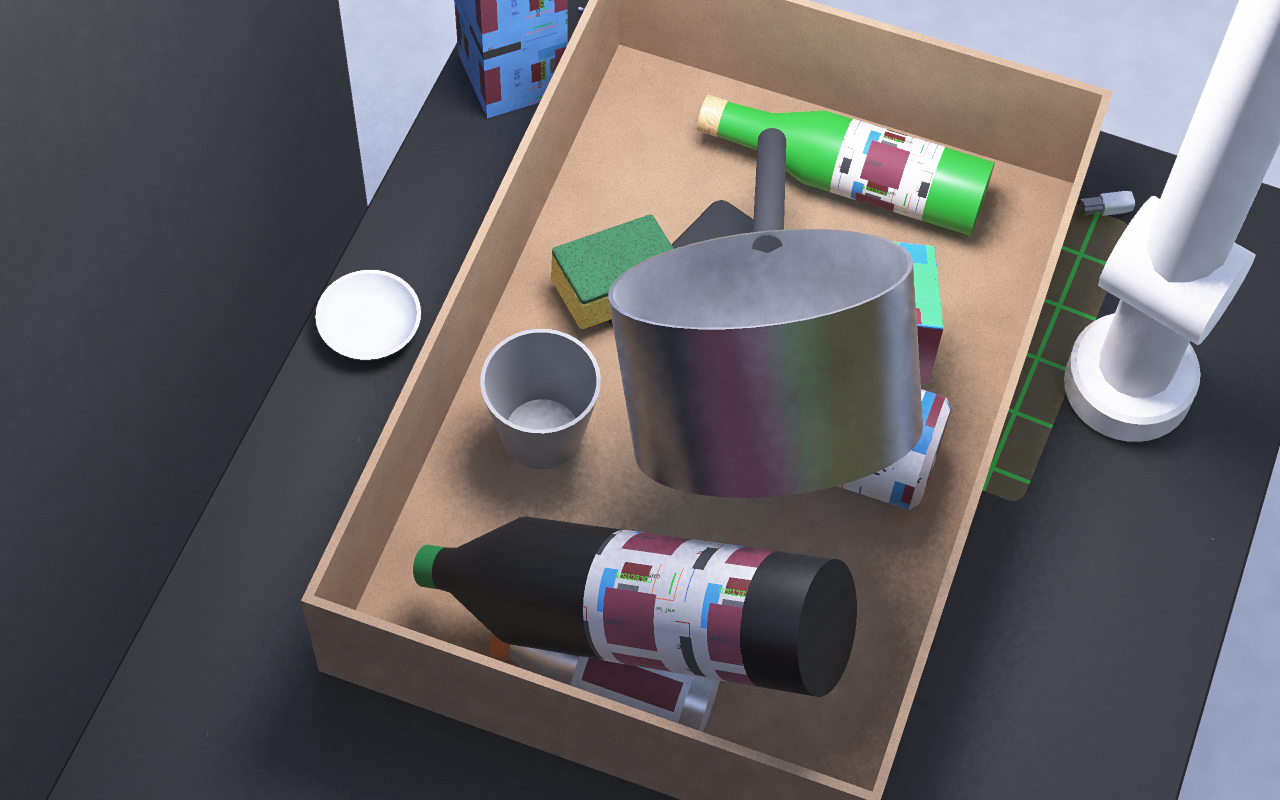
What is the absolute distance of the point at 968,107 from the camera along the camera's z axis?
1.81 metres

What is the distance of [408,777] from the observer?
1593 mm

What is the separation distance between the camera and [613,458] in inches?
67.51

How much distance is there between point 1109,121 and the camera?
2.74 metres

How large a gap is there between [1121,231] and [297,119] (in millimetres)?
781

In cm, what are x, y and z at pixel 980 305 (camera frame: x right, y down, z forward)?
(26.3, -7.3, 178.7)

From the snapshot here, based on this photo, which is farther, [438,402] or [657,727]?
[438,402]

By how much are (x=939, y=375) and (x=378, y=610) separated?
46.0 cm

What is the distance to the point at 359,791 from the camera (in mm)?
1587

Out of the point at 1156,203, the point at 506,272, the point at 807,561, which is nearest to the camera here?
the point at 807,561

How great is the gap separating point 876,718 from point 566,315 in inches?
15.57

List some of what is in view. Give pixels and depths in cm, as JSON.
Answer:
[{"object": "plug", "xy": [1108, 203], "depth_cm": 182.2}, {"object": "sponge", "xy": [601, 264], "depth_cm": 174.0}]

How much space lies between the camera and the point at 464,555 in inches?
61.96

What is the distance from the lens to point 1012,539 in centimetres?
169.3

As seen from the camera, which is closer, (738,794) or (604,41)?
(738,794)

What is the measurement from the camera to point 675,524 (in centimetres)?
168.9

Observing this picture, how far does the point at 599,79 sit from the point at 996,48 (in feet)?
3.42

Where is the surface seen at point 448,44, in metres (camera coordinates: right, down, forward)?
(-0.230, -0.427, 2.777)
